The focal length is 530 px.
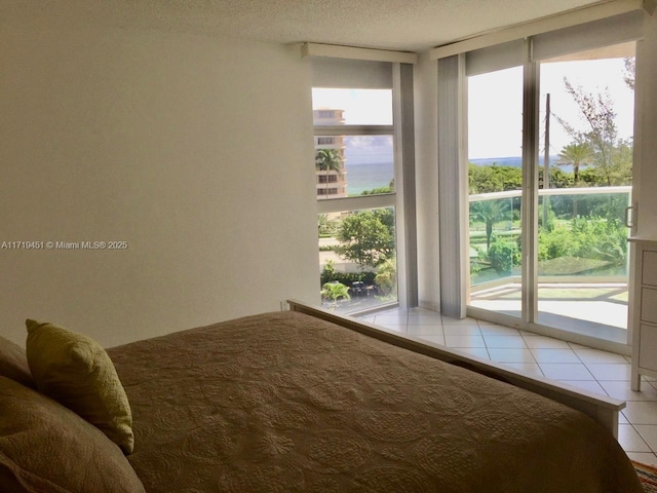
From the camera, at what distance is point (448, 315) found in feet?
16.2

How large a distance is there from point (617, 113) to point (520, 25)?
3.10ft

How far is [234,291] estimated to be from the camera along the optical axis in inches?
160

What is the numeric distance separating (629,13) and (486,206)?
176cm

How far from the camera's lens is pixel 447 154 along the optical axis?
15.4 feet

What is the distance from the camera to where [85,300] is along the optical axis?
135 inches

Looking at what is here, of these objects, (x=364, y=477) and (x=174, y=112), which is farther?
(x=174, y=112)

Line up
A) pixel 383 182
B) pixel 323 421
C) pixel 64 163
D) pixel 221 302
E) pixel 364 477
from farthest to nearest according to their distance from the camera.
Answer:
pixel 383 182, pixel 221 302, pixel 64 163, pixel 323 421, pixel 364 477

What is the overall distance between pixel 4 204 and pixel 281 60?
7.20ft

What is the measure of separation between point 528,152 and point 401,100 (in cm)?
127

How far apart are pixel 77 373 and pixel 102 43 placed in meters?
2.62

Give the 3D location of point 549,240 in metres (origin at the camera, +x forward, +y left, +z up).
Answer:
(4.20, -1.74, 0.04)

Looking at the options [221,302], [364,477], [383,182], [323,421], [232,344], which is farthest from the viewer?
[383,182]

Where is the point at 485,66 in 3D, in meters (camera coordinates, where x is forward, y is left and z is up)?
(4.43, -1.30, 1.49)

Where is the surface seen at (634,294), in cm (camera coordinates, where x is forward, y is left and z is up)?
(317, -182, -28)

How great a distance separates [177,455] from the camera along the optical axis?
4.79ft

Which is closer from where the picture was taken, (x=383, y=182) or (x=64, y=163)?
(x=64, y=163)

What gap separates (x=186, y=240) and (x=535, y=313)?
2.81 metres

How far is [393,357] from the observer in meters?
2.09

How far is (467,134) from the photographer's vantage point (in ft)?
15.3

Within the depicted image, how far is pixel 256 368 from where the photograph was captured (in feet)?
6.79

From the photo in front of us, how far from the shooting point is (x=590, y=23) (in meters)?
3.66

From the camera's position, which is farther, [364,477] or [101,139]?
[101,139]
